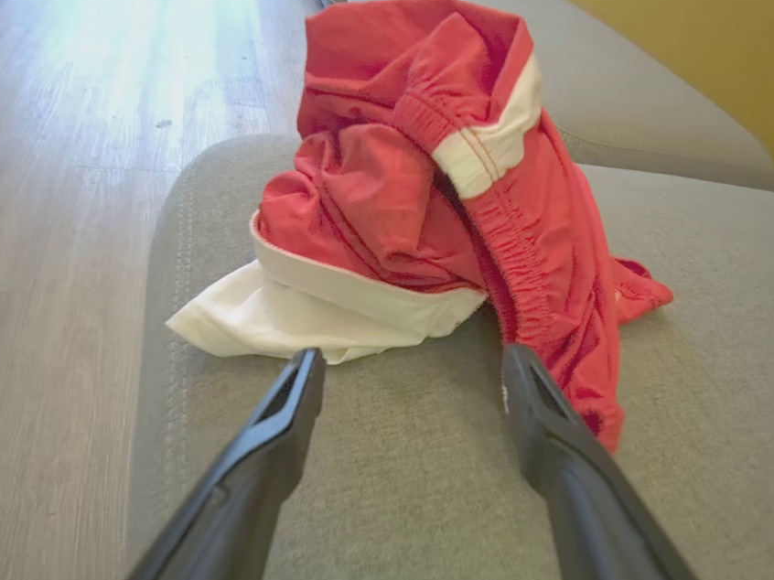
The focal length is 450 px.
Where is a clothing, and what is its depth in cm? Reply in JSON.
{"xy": [395, 241], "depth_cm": 17.6}
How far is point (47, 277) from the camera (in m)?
0.63
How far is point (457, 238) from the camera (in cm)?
18.7
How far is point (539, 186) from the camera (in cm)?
18.5
